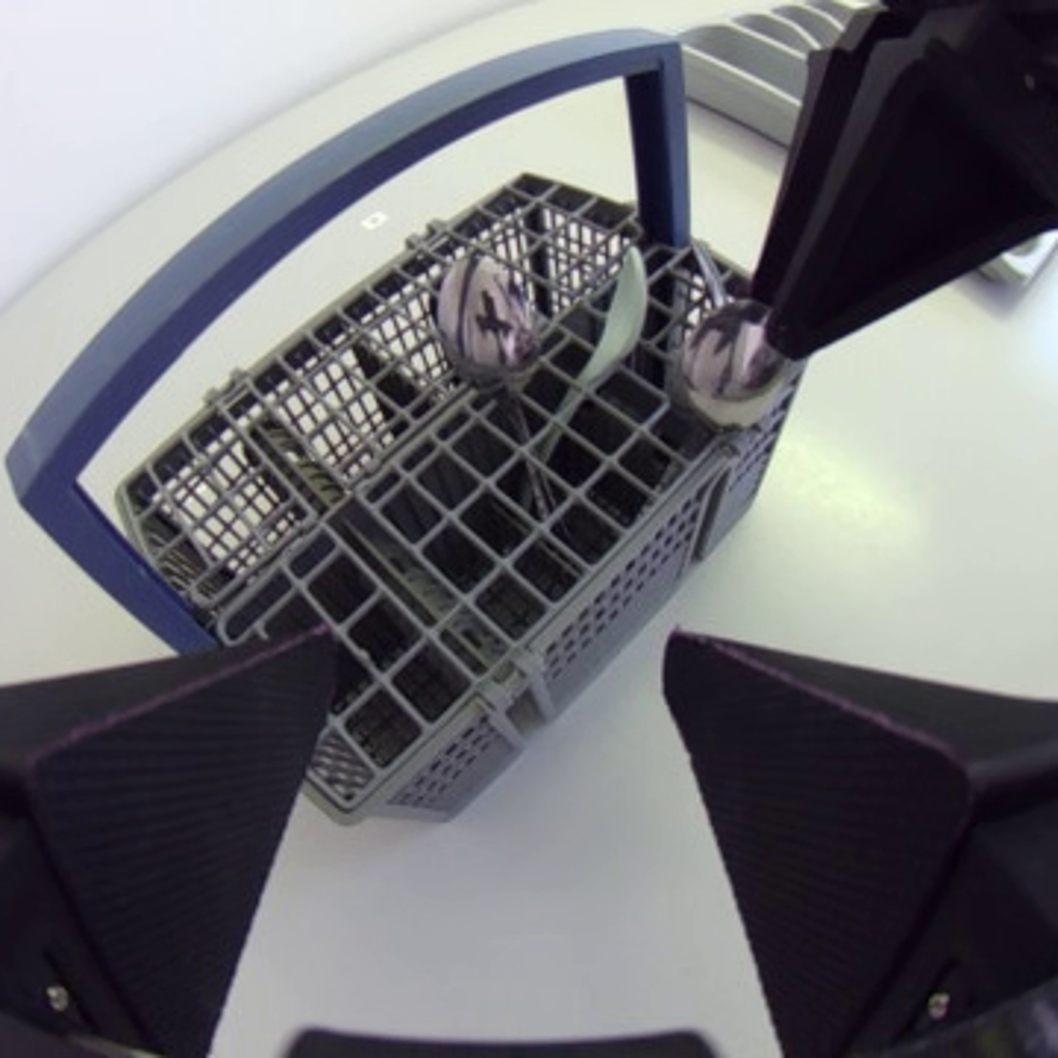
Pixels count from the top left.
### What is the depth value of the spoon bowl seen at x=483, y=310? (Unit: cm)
That's 19.1cm.

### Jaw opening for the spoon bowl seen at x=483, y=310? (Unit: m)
0.030m

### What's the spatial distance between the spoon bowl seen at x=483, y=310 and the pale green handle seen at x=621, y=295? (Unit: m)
I get 0.040m.

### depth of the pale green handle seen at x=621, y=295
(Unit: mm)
Depth: 185mm.

